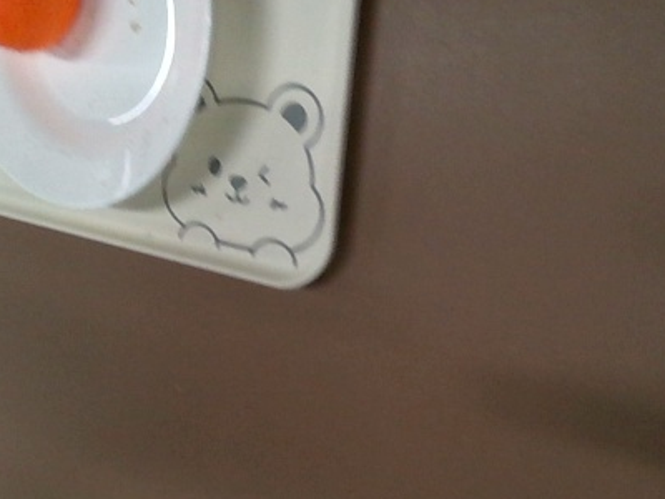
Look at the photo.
(1) Looking at this photo, what's the depth of the surface at (275, 127)? [centimeters] Answer in JSON.
Solution: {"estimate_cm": 36.5}
(2) How far is the plate at (98, 127) from where the picture was taken? [centimeters] Answer in JSON.
Solution: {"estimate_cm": 42.9}
